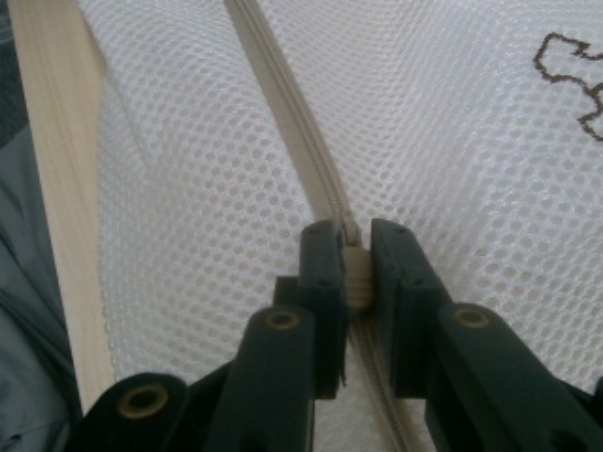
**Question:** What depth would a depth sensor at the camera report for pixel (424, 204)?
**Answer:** 122 millimeters.

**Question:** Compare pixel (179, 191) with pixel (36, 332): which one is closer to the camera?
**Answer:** Pixel (179, 191).

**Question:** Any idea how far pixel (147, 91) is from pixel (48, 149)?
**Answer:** 82 millimeters.

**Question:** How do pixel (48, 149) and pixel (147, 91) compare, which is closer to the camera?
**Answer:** Pixel (147, 91).

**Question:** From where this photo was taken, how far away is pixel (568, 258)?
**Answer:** 102 millimeters.

